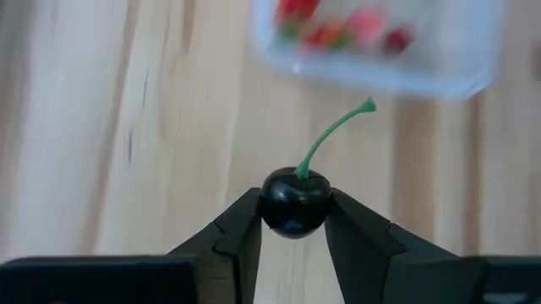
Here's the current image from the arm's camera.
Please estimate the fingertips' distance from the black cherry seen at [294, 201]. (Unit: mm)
It measures 20 mm.
